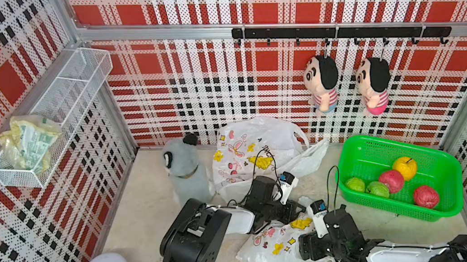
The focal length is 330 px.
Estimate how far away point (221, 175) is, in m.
1.129
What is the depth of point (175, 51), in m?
0.983
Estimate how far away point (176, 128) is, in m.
1.216
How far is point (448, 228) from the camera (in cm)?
100.9
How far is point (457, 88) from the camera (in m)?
1.089
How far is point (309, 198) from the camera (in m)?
1.078
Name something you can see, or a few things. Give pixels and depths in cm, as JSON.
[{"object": "pink-dressed hanging doll", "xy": [373, 76], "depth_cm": 94.0}, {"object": "blue-dressed hanging doll", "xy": [321, 73], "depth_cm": 92.5}, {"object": "black hook rail", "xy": [413, 34], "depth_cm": 90.3}]
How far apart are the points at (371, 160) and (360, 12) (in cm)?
49.9
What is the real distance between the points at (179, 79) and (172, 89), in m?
0.052
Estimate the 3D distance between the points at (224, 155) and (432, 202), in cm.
69.2
